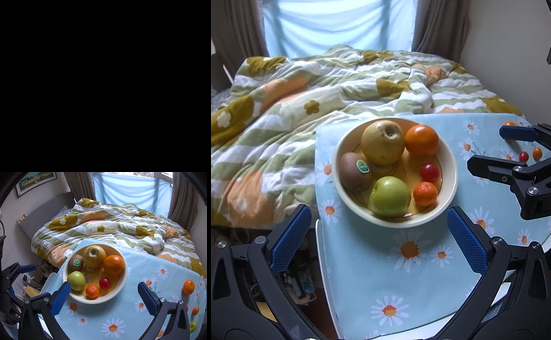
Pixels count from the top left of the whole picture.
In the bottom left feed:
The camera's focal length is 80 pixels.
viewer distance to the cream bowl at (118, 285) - 20 cm
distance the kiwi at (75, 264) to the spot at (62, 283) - 9 cm
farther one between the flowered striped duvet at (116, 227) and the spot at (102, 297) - the flowered striped duvet at (116, 227)
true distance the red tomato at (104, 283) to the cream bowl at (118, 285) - 4 cm
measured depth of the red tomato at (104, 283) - 20 cm
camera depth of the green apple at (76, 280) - 19 cm
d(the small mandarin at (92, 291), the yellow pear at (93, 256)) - 9 cm
